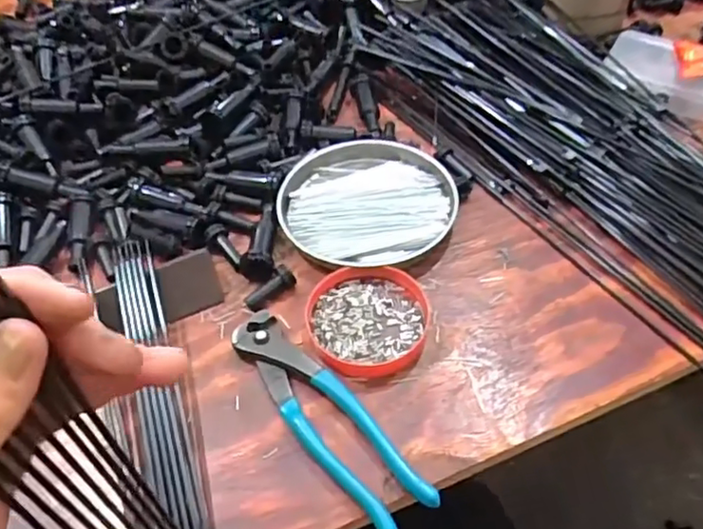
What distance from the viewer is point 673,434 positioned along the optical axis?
1.101m

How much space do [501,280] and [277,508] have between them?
216 mm

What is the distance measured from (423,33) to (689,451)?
0.897m

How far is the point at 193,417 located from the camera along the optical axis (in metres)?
0.394

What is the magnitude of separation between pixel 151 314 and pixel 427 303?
18.4 centimetres

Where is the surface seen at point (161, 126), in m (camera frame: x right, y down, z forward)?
(-0.164, -0.120, 0.550)

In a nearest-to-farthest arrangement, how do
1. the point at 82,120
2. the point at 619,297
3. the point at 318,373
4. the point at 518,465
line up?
the point at 318,373, the point at 619,297, the point at 82,120, the point at 518,465

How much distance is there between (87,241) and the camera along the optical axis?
47.3 cm

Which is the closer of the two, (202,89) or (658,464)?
(202,89)

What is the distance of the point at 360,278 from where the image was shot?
0.447m

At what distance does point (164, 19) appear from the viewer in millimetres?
585

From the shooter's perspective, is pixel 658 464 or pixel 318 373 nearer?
pixel 318 373

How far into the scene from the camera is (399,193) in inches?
19.74

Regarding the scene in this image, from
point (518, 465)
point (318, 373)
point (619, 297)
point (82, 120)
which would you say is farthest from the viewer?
point (518, 465)

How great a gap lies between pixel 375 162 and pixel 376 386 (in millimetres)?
216

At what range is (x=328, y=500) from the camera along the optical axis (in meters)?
0.352

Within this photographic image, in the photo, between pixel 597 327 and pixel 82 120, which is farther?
pixel 82 120

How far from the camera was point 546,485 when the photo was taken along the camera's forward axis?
1.057 m

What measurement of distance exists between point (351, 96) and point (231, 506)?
384 mm

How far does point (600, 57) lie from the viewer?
0.572 m

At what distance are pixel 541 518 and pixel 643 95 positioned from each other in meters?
0.752

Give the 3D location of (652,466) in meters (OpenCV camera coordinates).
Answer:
(0.516, 0.346, 1.088)

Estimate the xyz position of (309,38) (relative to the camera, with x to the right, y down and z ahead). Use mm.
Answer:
(-41, -221, 620)
